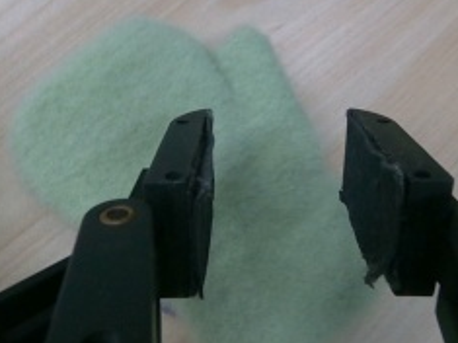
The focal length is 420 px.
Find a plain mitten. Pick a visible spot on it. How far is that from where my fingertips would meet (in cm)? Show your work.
Where the fingertips would meet: pixel (283, 141), depth ≈ 11.4 cm
Plain mitten: pixel (154, 121), depth ≈ 12.7 cm
Forward = object depth − fingertip depth = 12.7 − 11.4 = 1.3 cm
Right of the fingertips ≈ -3.7 cm
Down from the fingertips ≈ -0.5 cm
Total distance = √(forward² + right² + down²) = √(1.3² + (-3.7)² + (-0.5)²) = 4.0 cm
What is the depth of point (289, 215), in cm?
12.9
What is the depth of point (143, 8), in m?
0.164
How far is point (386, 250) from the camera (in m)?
0.079
